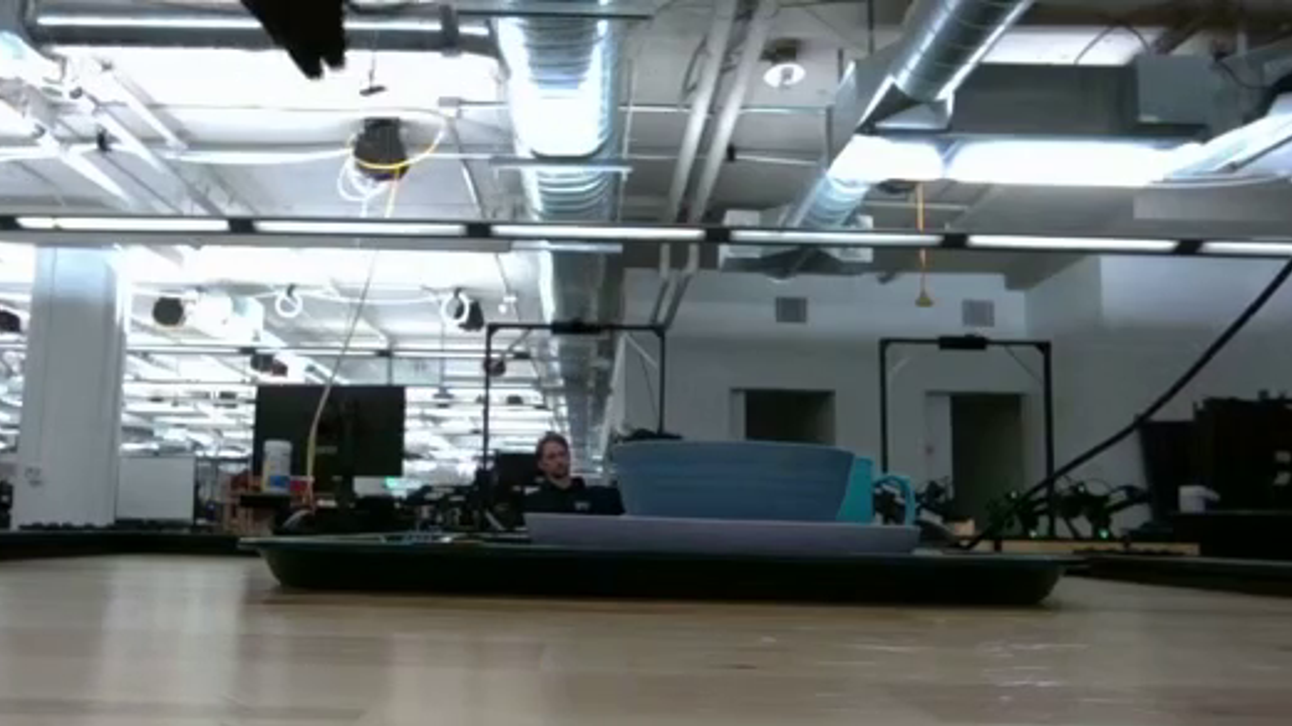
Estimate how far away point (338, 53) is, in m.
0.529
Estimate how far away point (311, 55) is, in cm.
54.8
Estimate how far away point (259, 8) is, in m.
0.526
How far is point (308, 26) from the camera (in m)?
0.509
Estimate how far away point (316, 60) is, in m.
0.551
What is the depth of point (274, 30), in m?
0.534
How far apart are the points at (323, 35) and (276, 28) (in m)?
0.040
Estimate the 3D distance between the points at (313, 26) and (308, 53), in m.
0.039
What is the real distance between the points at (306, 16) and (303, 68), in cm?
4.6
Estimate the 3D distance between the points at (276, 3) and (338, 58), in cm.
5.5
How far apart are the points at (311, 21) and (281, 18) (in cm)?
4.1
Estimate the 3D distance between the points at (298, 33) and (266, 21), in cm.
2.1
